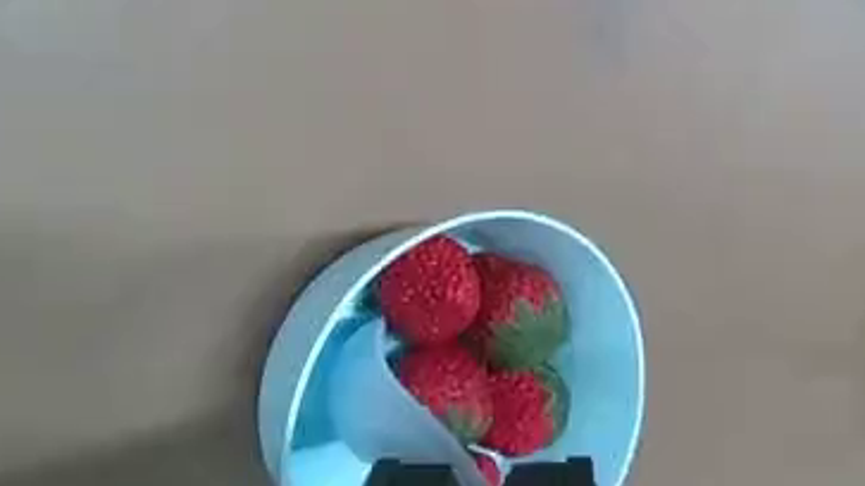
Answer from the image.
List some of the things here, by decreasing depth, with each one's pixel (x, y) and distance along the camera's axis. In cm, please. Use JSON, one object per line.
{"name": "red strawberry", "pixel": [530, 408], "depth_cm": 28.2}
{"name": "red strawberry", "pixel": [520, 322], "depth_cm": 27.2}
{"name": "red strawberry", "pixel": [446, 379], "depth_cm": 25.8}
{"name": "red strawberry", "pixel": [430, 294], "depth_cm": 25.5}

